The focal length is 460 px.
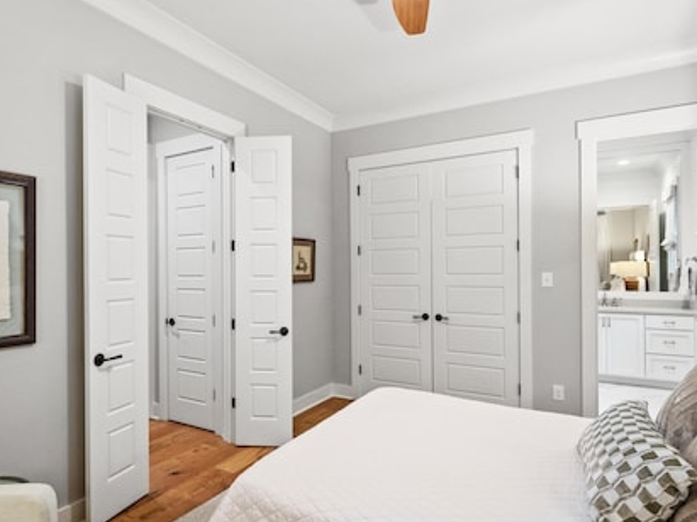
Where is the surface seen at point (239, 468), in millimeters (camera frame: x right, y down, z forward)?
(-730, 1377, 2914)

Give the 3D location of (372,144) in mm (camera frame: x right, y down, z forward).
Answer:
(189, -1101, 4512)

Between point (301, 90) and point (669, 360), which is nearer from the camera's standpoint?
point (301, 90)

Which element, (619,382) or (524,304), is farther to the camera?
(619,382)

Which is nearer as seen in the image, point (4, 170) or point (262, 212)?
point (4, 170)

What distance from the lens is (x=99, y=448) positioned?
2103 millimetres

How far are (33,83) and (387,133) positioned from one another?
3.07 metres

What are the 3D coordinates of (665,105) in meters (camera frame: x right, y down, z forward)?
(2.17, -1.08, 3.62)

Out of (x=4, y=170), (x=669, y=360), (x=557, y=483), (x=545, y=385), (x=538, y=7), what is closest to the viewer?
(x=557, y=483)

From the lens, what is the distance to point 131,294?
234 cm

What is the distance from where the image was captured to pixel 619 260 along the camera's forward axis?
249 inches

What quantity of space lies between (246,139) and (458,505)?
2.77 meters

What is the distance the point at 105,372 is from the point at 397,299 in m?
2.76

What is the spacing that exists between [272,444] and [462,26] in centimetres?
312

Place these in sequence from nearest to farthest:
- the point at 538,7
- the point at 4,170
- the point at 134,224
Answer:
1. the point at 4,170
2. the point at 134,224
3. the point at 538,7

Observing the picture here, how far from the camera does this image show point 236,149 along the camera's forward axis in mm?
3309

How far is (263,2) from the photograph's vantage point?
2.62 m

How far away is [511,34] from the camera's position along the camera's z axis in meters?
3.22

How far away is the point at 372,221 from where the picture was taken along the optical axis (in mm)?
4475

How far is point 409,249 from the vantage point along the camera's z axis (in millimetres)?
4312

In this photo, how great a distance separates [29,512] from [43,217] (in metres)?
1.33

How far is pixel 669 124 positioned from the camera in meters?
3.58

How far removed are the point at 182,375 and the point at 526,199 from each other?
3.16 m
